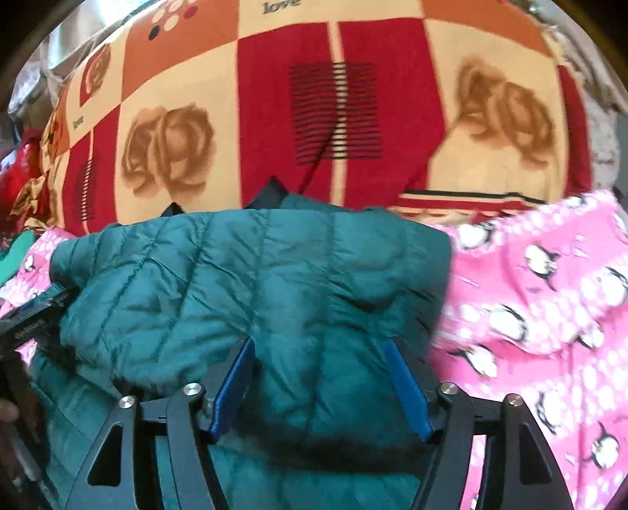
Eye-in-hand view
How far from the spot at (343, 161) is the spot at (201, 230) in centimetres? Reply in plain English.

Estimated: 17.7 centimeters.

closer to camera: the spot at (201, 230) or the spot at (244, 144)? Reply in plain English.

Should be the spot at (201, 230).

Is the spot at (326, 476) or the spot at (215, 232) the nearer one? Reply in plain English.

The spot at (326, 476) is nearer the lens.

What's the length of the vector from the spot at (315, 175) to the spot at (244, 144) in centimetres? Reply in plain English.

It's about 10.0 centimeters.

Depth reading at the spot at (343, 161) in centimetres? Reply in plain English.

Close to 25.7 centimeters.

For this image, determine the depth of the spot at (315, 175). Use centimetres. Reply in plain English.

About 26.5 centimeters from the camera.

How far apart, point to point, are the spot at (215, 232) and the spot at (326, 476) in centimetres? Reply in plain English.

Estimated: 18.4 centimeters.

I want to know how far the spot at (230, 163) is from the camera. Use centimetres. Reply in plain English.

Estimated at 27.0 centimeters.

